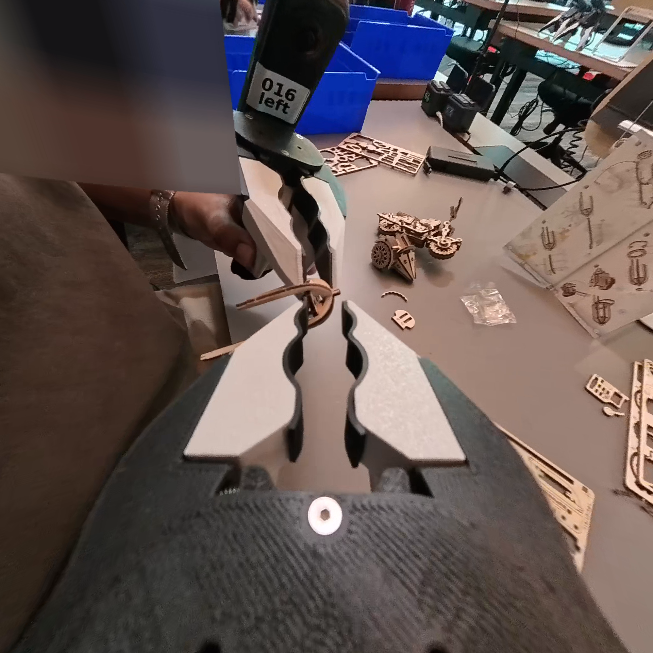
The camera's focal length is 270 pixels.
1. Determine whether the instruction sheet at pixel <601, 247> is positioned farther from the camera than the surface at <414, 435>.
Yes.
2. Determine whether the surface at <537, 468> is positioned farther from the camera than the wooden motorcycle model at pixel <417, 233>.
No.
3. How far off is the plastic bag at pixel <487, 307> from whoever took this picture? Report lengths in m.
0.351m.
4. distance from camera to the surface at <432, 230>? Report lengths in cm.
37.3cm.
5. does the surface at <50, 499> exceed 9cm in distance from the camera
Yes.
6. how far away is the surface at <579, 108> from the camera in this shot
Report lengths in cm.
150.2cm.
